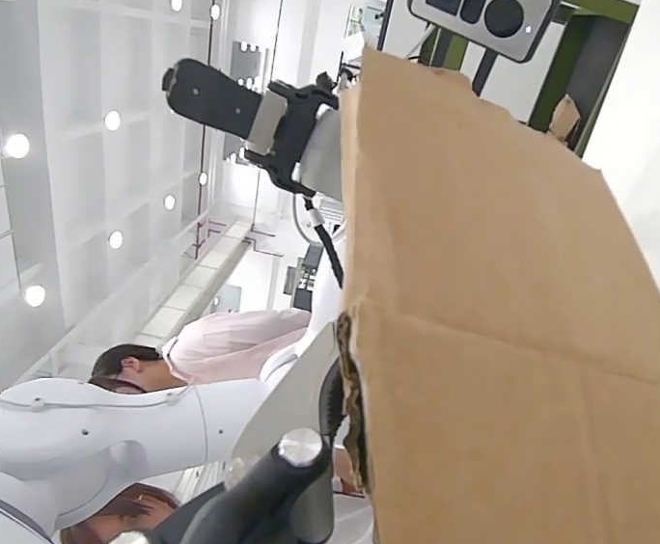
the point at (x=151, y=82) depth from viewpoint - 603.2 centimetres
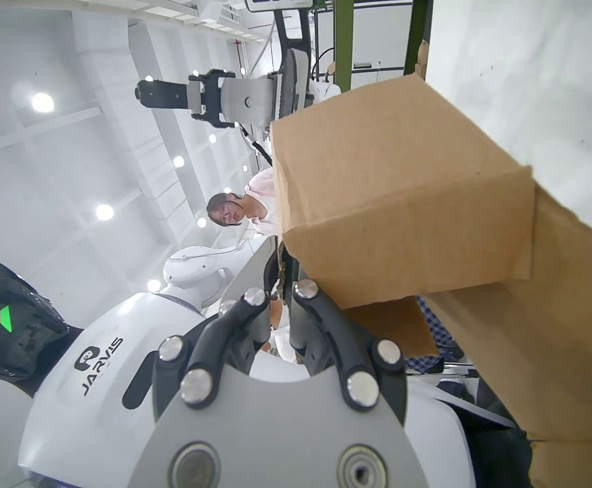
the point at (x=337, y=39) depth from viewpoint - 65.4 centimetres
